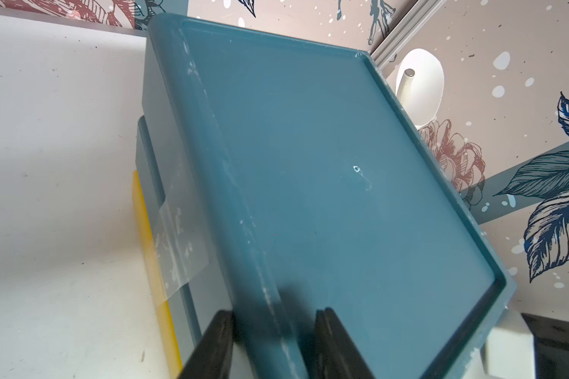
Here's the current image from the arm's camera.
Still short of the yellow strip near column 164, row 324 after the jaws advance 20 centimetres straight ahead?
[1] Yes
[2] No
2
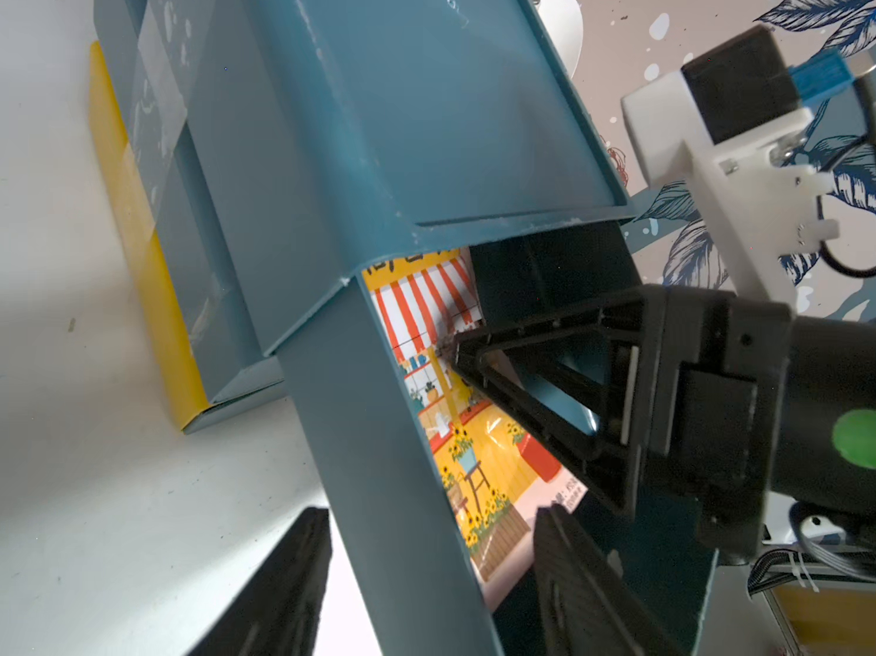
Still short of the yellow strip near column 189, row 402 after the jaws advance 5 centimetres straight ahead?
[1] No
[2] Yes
2
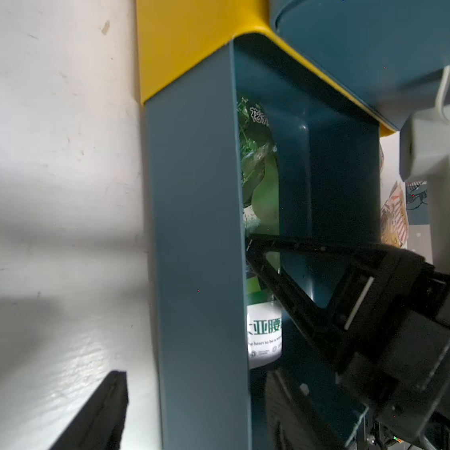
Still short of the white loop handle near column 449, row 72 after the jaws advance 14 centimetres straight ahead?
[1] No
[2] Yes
1
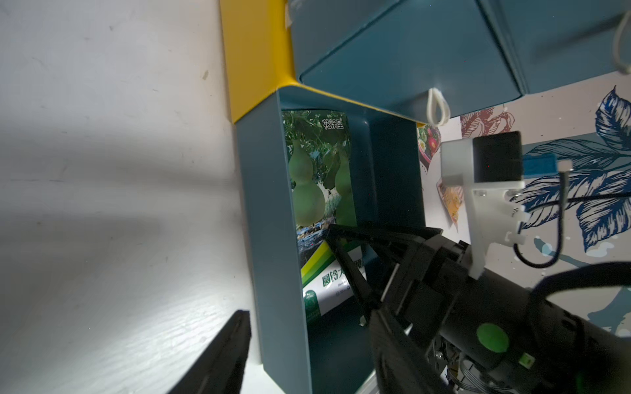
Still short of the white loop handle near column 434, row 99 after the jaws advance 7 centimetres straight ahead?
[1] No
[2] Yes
2
